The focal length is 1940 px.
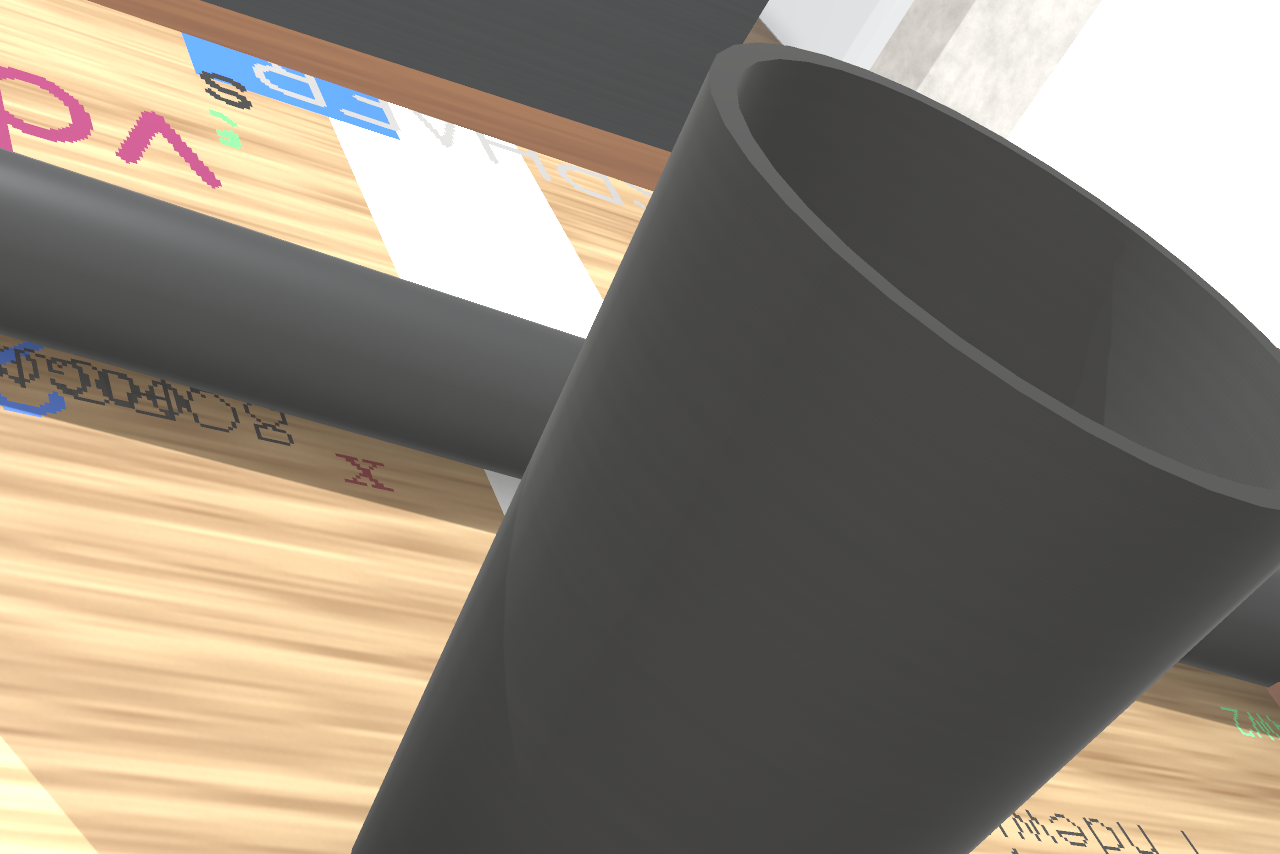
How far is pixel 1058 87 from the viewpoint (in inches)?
86.23

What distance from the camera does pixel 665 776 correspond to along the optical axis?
18.4 cm

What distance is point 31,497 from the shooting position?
0.250 metres

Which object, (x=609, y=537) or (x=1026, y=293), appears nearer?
(x=609, y=537)

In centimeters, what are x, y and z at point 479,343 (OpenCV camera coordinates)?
(-2.4, -1.3, 29.4)

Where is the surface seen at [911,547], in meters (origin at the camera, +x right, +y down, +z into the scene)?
(0.023, 0.010, 0.165)

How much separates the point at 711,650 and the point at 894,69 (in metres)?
3.915

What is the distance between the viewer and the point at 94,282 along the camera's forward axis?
0.866 feet

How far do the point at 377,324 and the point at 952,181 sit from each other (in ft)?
0.325

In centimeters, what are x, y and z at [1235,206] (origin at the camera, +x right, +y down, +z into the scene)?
(60.4, -22.4, 197.3)

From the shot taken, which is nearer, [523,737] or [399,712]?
[523,737]

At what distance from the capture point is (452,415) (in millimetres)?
293

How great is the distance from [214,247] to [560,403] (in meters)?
0.096

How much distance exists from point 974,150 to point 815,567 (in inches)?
2.76

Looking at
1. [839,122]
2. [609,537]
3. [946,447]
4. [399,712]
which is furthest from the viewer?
[399,712]

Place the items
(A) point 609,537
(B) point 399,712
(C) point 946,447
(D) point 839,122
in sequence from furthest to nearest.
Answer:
(B) point 399,712
(D) point 839,122
(A) point 609,537
(C) point 946,447

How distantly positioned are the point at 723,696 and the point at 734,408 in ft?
0.091

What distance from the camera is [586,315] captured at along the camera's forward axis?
0.382 m

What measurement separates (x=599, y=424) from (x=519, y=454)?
119 mm

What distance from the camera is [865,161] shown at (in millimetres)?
217

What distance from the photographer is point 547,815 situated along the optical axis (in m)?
0.192

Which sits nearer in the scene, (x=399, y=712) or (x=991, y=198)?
(x=991, y=198)

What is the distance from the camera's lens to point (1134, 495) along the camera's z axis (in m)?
0.160
